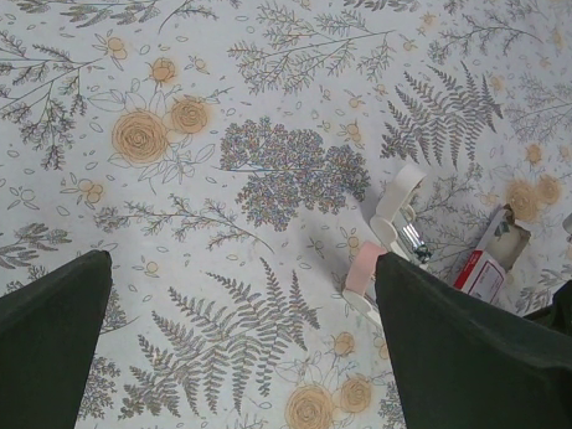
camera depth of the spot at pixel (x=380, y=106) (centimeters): 43.0
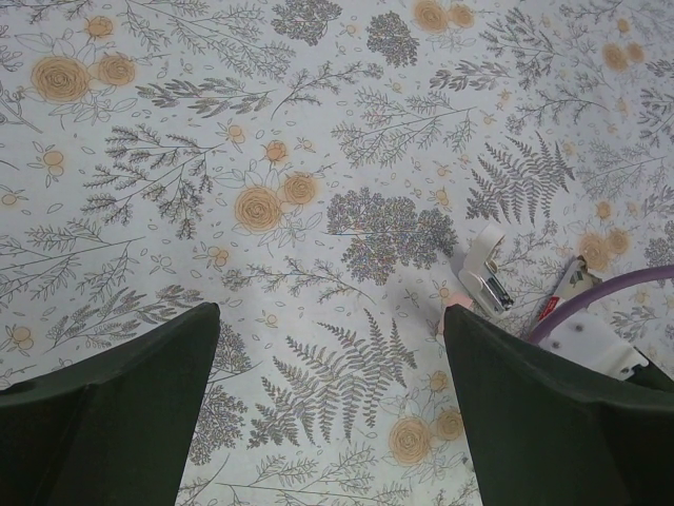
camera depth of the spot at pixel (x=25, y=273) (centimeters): 28.9
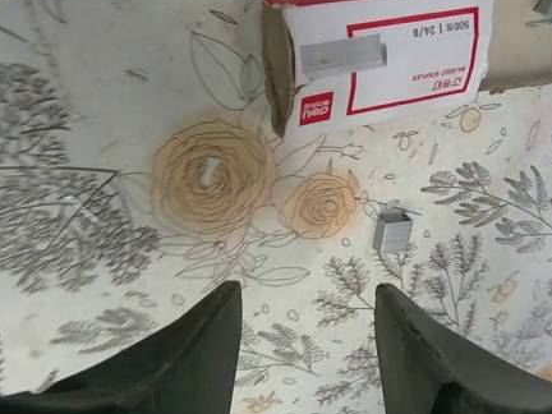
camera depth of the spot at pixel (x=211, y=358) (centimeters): 10.5
